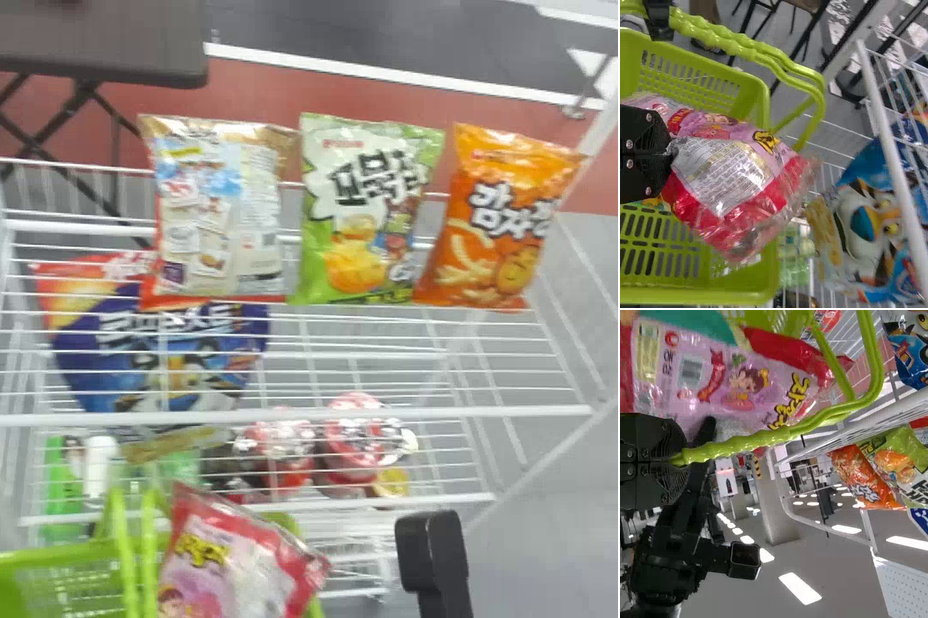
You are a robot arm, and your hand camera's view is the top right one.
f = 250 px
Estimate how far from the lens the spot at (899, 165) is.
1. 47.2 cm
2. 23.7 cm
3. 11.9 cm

2

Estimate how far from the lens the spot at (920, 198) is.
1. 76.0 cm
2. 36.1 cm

2

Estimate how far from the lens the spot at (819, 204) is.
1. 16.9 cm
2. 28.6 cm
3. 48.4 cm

3

